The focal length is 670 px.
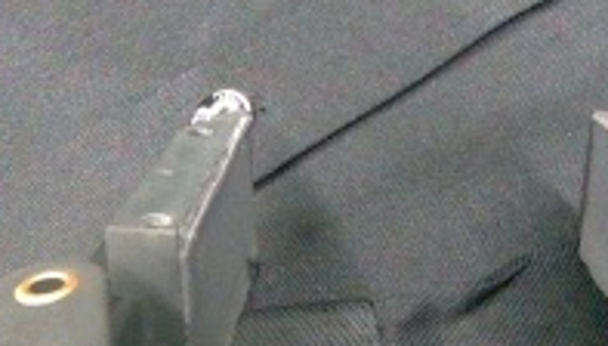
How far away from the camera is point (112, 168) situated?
0.394 ft

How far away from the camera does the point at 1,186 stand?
0.412 ft

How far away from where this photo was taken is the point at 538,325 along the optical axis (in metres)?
0.09

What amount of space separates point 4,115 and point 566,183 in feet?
0.34

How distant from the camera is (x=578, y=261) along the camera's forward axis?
0.309 ft

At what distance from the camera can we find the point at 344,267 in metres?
0.11

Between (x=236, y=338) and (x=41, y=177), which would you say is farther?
(x=41, y=177)

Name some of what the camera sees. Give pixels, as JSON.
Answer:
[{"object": "button", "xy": [223, 106]}]

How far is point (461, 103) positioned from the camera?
11.6cm

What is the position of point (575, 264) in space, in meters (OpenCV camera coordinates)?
(0.039, 0.013, 0.095)

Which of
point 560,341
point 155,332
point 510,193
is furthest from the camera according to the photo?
point 510,193

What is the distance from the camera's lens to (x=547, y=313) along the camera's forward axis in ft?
0.30

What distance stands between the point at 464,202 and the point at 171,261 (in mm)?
59

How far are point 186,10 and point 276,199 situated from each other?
0.156 ft

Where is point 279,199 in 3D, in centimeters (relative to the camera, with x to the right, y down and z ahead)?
(-0.4, 0.4, 11.5)

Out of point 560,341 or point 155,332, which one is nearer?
point 155,332

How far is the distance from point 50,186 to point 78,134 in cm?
1.1

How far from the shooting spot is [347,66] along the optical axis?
4.86 inches
